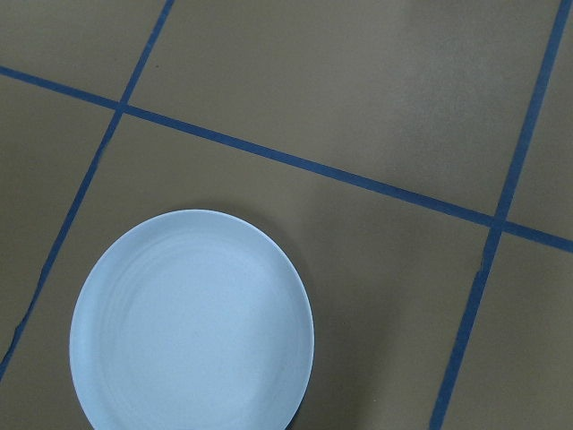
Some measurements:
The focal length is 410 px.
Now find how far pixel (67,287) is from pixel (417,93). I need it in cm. 40.3 cm
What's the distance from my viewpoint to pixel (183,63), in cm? 45.6 cm
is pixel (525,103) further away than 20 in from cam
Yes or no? No
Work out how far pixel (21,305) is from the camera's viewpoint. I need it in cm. 43.0 cm
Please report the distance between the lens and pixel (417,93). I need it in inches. 15.9 in
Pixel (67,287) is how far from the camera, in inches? 16.8 in
